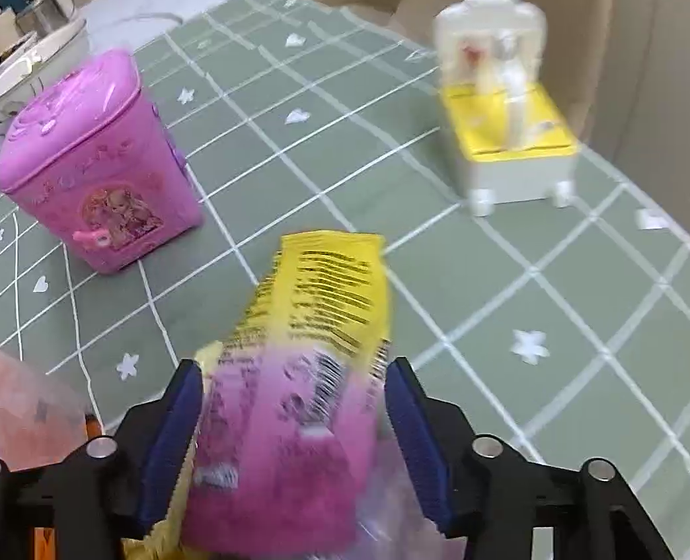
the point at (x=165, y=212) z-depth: 185 mm
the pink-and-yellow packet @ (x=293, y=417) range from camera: 122 mm
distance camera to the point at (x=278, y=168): 218 mm
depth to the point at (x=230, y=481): 112 mm
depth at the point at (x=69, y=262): 214 mm
